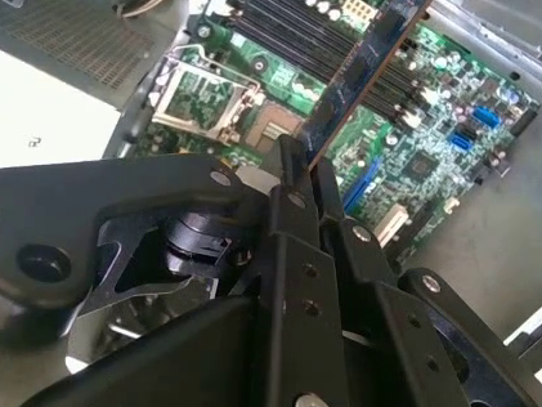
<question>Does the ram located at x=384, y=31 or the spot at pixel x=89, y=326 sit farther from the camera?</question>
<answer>The spot at pixel x=89, y=326 is the more distant one.</answer>
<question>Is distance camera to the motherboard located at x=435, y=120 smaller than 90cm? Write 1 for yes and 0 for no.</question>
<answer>1</answer>
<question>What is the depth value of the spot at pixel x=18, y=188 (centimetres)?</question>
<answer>About 8.0cm.</answer>
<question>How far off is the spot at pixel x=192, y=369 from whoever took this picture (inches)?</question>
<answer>Estimated at 2.8in.</answer>
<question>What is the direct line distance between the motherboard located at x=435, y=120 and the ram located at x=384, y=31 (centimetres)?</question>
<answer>Around 25.0cm, point to point.</answer>
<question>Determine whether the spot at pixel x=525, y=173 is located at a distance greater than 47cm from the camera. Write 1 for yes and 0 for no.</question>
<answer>0</answer>
